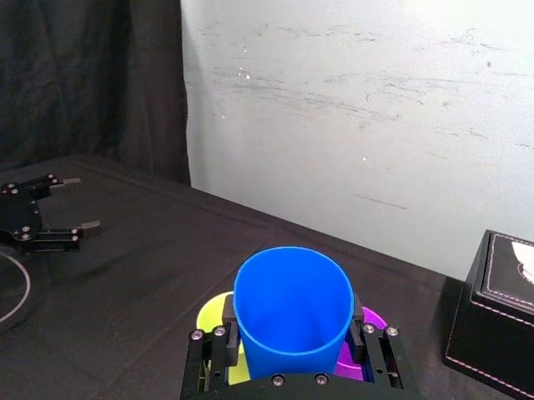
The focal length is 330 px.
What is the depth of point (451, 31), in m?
0.540
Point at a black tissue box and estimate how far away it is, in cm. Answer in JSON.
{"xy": [490, 345], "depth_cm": 28.6}
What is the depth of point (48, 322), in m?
0.352
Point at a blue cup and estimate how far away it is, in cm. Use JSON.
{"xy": [294, 296], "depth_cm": 18.5}
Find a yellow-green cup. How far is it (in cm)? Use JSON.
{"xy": [210, 314], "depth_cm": 27.5}
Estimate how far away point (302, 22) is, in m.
0.674
